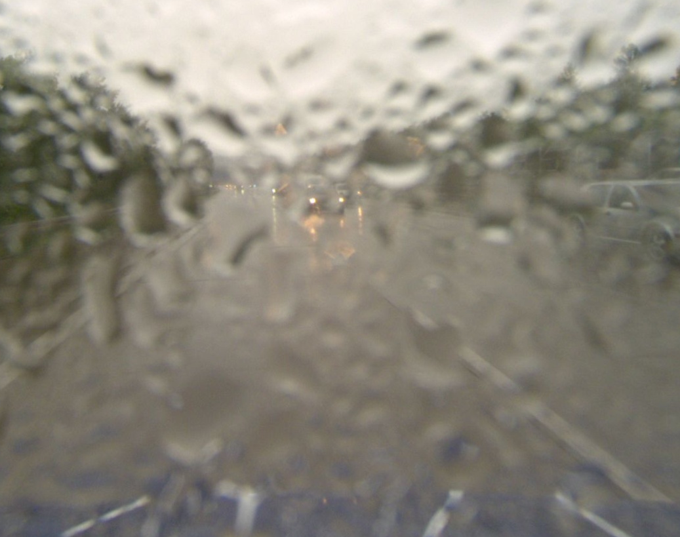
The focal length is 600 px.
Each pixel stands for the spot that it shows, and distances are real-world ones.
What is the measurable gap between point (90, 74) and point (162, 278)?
35325 millimetres

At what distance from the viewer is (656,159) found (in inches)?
2237

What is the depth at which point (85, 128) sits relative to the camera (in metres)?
34.1

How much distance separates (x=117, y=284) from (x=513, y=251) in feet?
32.4

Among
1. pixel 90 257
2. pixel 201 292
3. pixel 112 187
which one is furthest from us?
pixel 112 187

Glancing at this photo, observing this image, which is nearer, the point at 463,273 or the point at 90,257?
the point at 463,273

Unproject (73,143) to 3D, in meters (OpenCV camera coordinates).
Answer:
(-16.24, -7.39, 33.28)

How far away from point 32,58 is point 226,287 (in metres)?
29.1

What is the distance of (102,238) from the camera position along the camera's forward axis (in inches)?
850

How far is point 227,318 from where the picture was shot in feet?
24.8

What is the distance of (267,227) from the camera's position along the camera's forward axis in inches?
952

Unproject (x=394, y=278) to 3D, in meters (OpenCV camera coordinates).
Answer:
(0.86, 0.14, 11.33)

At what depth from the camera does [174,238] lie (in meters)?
18.8

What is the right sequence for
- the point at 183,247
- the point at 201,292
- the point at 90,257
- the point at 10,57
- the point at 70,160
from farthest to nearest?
1. the point at 70,160
2. the point at 10,57
3. the point at 183,247
4. the point at 90,257
5. the point at 201,292

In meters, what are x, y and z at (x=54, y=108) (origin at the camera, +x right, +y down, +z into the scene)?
(-14.56, -7.96, 27.54)

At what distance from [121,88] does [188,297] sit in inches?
1505

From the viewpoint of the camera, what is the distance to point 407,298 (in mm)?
9476

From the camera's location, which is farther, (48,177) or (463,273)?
(48,177)

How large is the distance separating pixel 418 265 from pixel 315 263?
7.14ft

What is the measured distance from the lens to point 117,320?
753cm

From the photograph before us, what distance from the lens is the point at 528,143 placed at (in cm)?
8100

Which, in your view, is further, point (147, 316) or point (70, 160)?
point (70, 160)

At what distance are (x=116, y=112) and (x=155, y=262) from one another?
105ft
